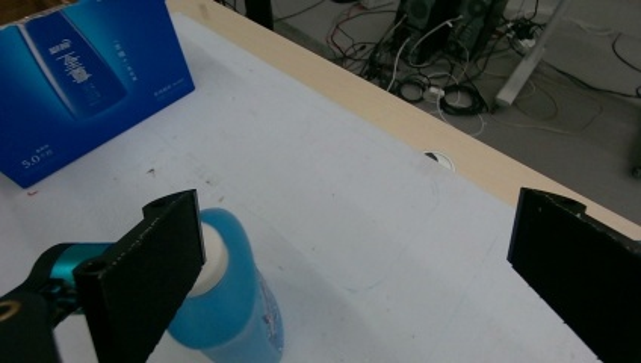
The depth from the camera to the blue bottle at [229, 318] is 16.3 cm.
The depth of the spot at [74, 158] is 41.3 cm.
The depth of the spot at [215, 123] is 45.7 cm.
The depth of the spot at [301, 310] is 31.5 cm.
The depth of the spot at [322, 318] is 31.1 cm.
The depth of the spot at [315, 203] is 38.4 cm.
